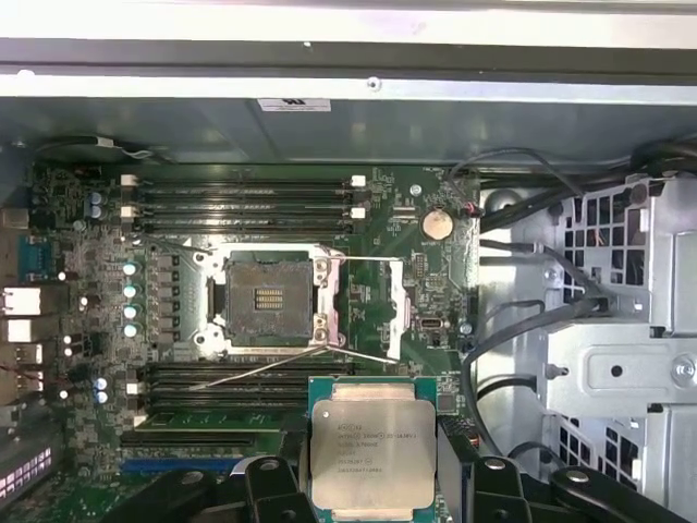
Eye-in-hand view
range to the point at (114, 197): 29 centimetres
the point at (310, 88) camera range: 14 centimetres
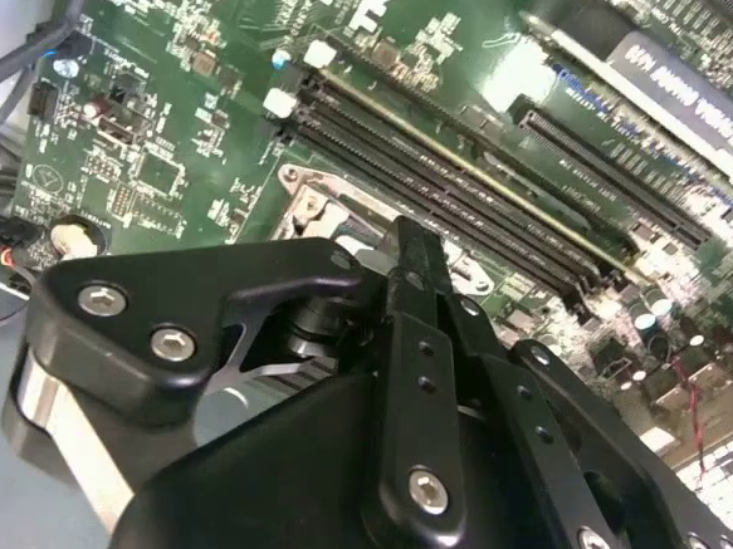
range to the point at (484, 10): 16 centimetres
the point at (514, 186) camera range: 19 centimetres
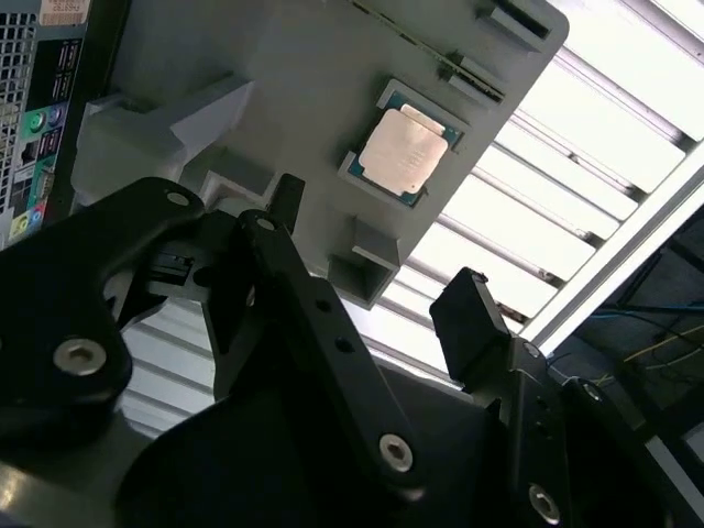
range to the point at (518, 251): 31 centimetres
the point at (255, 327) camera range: 9 centimetres
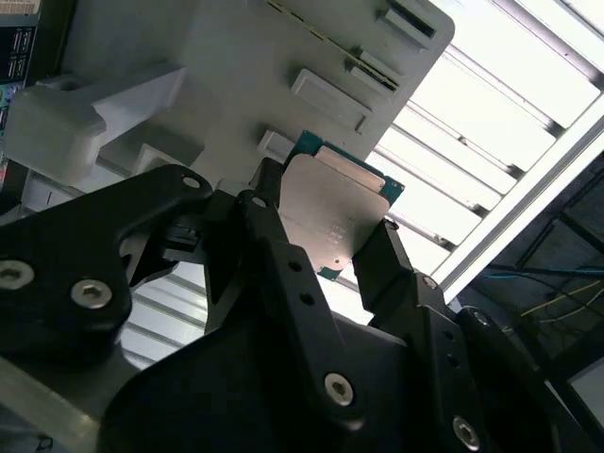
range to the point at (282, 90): 26 centimetres
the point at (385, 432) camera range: 7 centimetres
